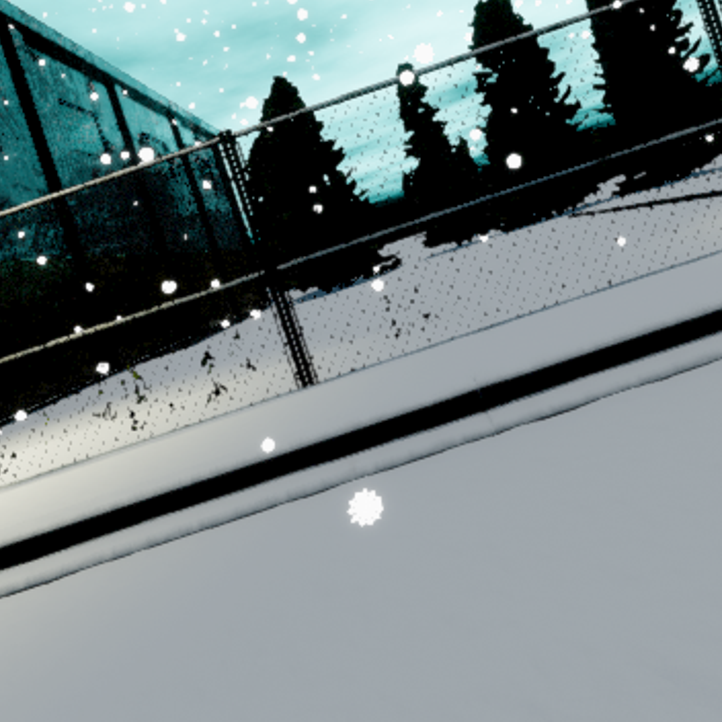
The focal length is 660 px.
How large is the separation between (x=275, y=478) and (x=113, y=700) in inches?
85.3

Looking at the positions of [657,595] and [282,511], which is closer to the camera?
[657,595]

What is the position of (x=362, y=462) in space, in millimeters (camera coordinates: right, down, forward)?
(23, 673, 4863)

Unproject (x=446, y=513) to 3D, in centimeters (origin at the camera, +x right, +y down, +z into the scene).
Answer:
(47, 79, 372)

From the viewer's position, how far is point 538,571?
2876 mm

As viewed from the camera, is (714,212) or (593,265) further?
(714,212)

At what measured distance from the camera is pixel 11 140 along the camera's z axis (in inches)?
996

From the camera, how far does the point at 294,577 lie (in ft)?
12.1

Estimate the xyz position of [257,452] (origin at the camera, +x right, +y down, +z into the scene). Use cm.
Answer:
(-77, 64, 525)

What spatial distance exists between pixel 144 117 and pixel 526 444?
141ft

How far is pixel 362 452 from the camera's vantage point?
16.8ft

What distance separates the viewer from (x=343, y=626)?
3053 mm

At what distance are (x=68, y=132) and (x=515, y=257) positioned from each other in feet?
77.5

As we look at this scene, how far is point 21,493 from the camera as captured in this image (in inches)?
289

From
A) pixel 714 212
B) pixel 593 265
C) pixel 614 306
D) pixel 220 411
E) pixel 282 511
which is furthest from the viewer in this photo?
pixel 714 212

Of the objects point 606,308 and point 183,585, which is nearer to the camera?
point 183,585

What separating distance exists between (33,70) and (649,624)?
33399mm

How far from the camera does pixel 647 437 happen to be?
3732mm

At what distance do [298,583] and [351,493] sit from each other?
1.05 metres

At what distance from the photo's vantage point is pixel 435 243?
37771 millimetres

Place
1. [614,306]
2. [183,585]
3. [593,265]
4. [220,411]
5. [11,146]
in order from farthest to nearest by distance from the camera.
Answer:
[11,146], [593,265], [220,411], [614,306], [183,585]

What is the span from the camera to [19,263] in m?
23.9

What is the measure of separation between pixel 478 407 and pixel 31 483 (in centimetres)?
530
